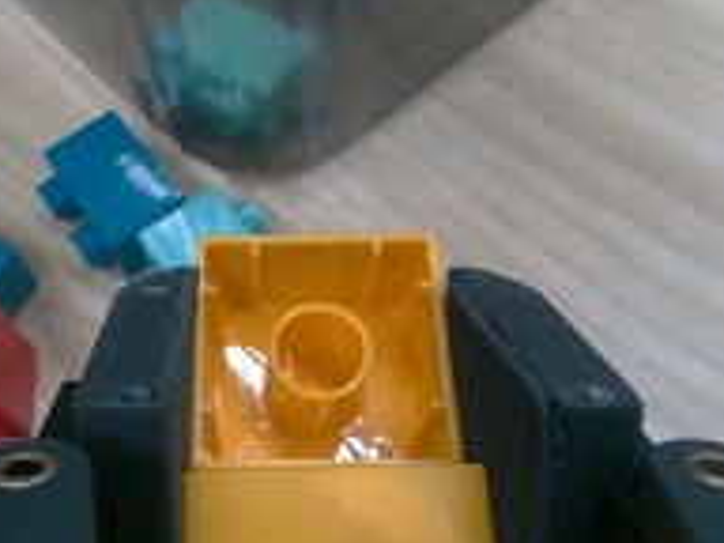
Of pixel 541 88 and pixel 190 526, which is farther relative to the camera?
pixel 541 88

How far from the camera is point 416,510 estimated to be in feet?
0.26

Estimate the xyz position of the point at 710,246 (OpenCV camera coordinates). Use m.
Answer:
(0.072, -0.005, 0.183)

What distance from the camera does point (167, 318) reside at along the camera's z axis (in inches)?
3.30

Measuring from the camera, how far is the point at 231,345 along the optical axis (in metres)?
0.10

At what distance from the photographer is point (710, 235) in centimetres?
18.4

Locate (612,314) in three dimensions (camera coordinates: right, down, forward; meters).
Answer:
(0.050, 0.009, 0.175)

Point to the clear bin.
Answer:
(363, 5)

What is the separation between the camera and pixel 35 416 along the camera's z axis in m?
0.16

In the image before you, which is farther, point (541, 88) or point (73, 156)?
point (541, 88)

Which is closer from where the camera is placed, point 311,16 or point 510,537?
point 510,537

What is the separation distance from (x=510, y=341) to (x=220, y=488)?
32 mm

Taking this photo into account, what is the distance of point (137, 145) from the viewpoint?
0.18 m

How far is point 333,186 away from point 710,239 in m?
0.08

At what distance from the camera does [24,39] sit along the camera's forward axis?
8.28 inches

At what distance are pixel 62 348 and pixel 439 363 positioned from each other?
0.346 ft

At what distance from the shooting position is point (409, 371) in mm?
101

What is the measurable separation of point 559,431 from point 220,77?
0.345ft
